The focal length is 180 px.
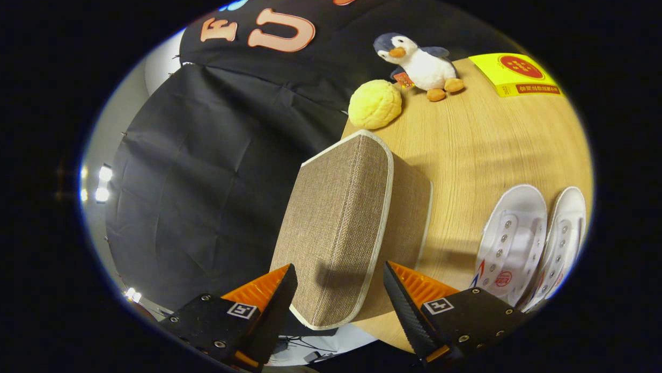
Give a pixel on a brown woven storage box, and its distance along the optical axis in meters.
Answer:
(342, 220), 0.164 meters

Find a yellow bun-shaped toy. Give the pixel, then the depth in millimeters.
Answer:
(374, 104), 377 millimeters

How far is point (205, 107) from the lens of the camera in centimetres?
70.5

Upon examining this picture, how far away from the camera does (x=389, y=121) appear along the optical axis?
16.49 inches

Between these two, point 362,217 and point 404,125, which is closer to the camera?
point 362,217

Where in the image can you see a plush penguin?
[423, 64]

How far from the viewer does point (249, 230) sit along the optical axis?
792 mm

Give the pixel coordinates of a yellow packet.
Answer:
[516,74]

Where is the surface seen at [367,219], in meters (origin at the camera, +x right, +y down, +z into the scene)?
(0.037, 0.038, 0.172)

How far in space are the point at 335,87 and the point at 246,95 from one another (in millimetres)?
498

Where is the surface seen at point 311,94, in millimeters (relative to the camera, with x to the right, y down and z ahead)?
(-108, -577, 845)

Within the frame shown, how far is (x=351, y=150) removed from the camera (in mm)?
197

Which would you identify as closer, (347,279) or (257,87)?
(347,279)

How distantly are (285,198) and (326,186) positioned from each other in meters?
0.707

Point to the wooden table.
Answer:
(487,150)

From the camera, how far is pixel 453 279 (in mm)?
176

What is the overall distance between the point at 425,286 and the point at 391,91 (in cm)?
45.3

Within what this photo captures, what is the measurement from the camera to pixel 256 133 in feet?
2.727

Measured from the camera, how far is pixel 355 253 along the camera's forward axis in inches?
6.27

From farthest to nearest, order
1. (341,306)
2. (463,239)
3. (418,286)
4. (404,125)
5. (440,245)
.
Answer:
(404,125), (440,245), (463,239), (341,306), (418,286)

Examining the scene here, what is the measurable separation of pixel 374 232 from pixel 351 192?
0.054m

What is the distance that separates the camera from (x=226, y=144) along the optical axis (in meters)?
0.768
